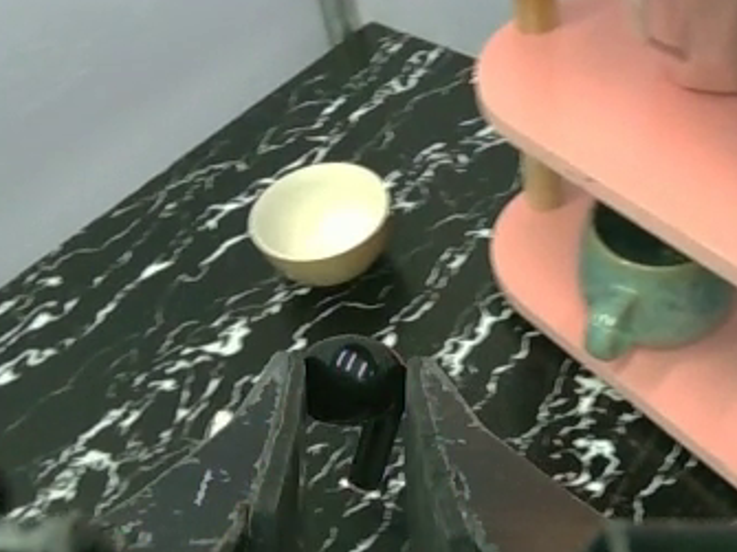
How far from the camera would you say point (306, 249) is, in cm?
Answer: 72.4 cm.
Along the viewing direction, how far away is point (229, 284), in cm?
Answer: 75.5 cm.
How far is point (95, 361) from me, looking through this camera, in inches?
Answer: 28.4 in.
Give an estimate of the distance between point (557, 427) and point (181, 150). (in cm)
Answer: 53.7 cm.
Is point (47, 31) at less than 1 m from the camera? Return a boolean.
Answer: True
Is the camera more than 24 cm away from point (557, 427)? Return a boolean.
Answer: True
